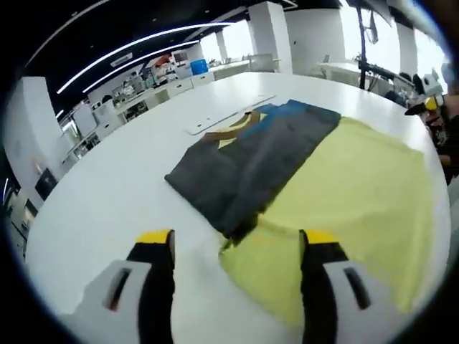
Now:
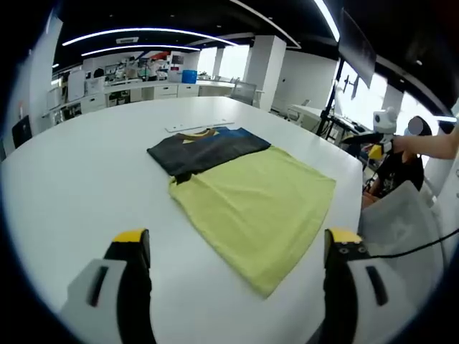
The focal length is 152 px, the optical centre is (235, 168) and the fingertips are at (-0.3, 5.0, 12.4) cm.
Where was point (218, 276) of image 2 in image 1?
out of view
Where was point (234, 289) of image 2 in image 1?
out of view
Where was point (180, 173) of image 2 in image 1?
[236, 224]
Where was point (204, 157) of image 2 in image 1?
[264, 167]
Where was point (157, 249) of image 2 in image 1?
out of view
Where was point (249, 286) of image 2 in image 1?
out of view
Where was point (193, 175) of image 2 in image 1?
[260, 217]
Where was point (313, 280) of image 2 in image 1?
out of view
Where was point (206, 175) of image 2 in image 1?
[280, 207]
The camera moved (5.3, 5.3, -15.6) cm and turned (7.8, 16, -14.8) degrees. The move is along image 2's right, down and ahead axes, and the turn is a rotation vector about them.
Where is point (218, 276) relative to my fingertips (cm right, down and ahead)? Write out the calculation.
Same point in image 1: out of view, so can't triangulate
Depth: about 15.1 cm
Right of the camera: about -2.1 cm
Down from the camera: about 13.4 cm
From the fingertips = (right, down, depth) - fingertips = (-2.1, 13.4, 15.1) - (-0.3, 5.0, 12.4) = (-1.8, 8.4, 2.7) cm
Would closing now pinch that exact spot? no
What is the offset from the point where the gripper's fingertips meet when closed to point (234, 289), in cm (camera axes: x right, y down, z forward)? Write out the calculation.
Same point in image 1: out of view, so can't triangulate
Depth: about 13.8 cm
Right of the camera: about -0.1 cm
Down from the camera: about 14.6 cm
From the fingertips = (right, down, depth) - fingertips = (-0.1, 14.6, 13.8) - (-0.3, 5.0, 12.4) = (0.2, 9.6, 1.4) cm
Would closing now pinch that exact spot? no
